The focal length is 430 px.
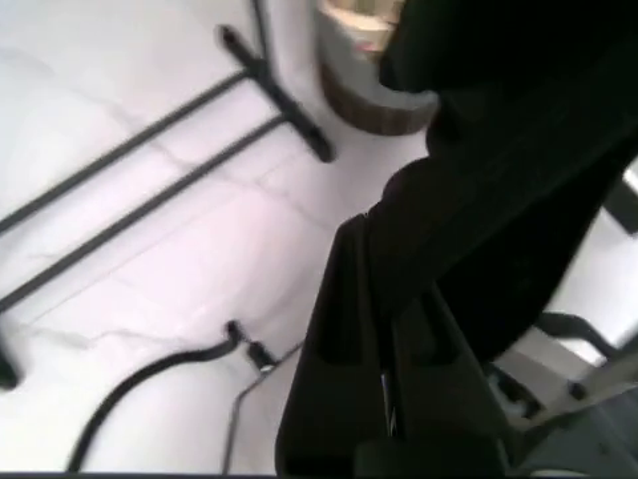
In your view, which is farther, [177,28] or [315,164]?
[177,28]

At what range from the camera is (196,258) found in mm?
828

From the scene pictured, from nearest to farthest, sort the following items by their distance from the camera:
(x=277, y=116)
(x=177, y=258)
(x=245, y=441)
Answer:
1. (x=245, y=441)
2. (x=177, y=258)
3. (x=277, y=116)

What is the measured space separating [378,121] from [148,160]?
0.479m

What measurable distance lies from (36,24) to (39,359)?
2.573 feet

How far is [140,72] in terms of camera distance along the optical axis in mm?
977

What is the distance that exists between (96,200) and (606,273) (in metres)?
1.019

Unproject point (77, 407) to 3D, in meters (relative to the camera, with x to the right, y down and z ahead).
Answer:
(-0.412, 0.288, 0.739)

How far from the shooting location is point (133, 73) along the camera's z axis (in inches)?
38.42

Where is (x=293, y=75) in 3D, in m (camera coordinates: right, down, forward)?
(-0.057, -0.369, 0.969)

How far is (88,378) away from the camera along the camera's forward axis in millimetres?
756

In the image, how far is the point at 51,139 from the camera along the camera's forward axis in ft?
3.028

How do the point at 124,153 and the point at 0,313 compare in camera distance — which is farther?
the point at 124,153

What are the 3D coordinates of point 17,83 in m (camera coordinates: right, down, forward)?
(-0.671, -0.349, 0.971)

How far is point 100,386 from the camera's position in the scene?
750 millimetres

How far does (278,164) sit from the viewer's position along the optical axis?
89.5 cm

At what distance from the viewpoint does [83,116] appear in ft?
3.083

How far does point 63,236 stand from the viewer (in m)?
0.846

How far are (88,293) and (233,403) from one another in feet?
1.124

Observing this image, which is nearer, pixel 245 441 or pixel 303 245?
pixel 245 441

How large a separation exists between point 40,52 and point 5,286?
0.552 metres

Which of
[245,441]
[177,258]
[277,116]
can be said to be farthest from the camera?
[277,116]

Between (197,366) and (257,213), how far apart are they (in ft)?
1.004
